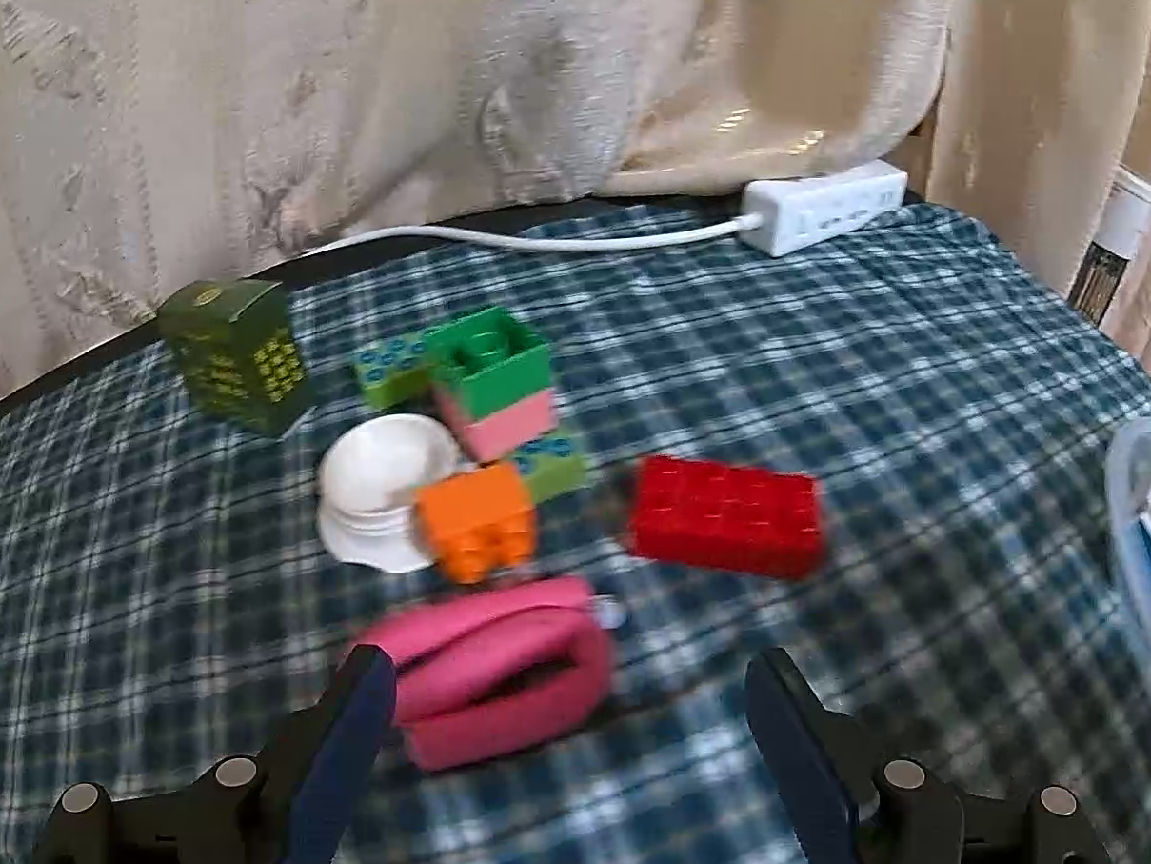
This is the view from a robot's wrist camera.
To grab the white power strip at (800, 210), should the gripper move toward the right or left side of the image?
Right.
Judging sizes from this photo as if everything were the same distance away, would you underestimate or overestimate the size of the white power strip at (800, 210) relative to the orange brick at (477, 519)?
Underestimate.
If the orange brick at (477, 519) is ranked as less distant from the camera than the white power strip at (800, 210), is that ranking wrong or correct?
Correct.
Dragging a cursor across the photo from the left edge to the right edge, which would it pass first, the white power strip at (800, 210) or the orange brick at (477, 519)?
The orange brick.
If detections are sorted by top-left-origin y in descending order, which comes first, the orange brick at (477, 519) or the white power strip at (800, 210)?
The orange brick.
